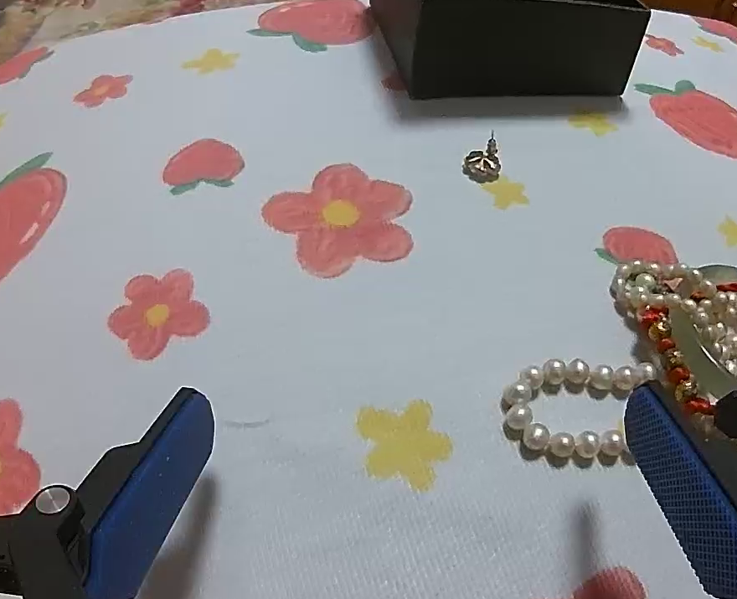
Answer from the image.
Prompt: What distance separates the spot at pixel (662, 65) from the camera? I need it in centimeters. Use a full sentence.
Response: The spot at pixel (662, 65) has a depth from the camera of 28.5 centimeters.

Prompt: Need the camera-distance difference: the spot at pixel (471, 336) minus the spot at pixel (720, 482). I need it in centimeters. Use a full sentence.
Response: Relative to the spot at pixel (720, 482), the spot at pixel (471, 336) is further back by 9.2 centimeters.

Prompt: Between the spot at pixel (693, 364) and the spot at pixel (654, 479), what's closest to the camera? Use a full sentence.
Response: The spot at pixel (693, 364) and the spot at pixel (654, 479) differ in depth, and the closer of them is the spot at pixel (654, 479).

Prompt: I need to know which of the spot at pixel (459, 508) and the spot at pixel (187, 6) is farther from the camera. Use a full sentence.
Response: Measured from the camera, the farther of the spot at pixel (459, 508) and the spot at pixel (187, 6) is the spot at pixel (187, 6).

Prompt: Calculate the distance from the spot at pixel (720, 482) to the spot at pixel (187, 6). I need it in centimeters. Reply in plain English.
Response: Straight-line distance, the spot at pixel (720, 482) to the spot at pixel (187, 6): 122.9 centimeters.

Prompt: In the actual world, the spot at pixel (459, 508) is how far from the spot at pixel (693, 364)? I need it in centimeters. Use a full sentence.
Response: A straight line from the spot at pixel (459, 508) to the spot at pixel (693, 364) would be 8.4 centimeters long.

